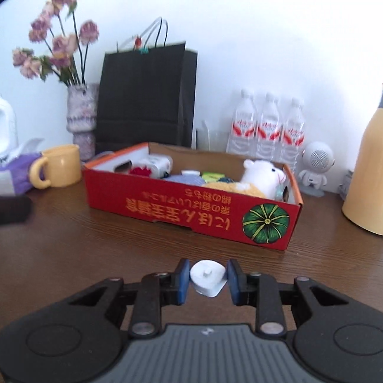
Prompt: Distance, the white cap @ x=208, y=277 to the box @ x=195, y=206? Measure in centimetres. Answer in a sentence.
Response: Going straight from the white cap @ x=208, y=277 to the box @ x=195, y=206 covers 16.4 centimetres.

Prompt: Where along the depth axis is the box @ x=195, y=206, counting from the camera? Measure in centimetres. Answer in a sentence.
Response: The scene depth at the box @ x=195, y=206 is 28.5 centimetres.

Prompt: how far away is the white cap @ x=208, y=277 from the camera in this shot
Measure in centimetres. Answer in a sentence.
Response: The picture puts the white cap @ x=208, y=277 at a depth of 12.4 centimetres.

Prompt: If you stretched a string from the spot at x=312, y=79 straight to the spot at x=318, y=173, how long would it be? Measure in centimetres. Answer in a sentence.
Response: From the spot at x=312, y=79 to the spot at x=318, y=173 it is 25.7 centimetres.

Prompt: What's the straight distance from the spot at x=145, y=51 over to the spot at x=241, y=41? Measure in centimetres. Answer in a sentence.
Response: As the crow flies, the spot at x=145, y=51 to the spot at x=241, y=41 is 25.3 centimetres.

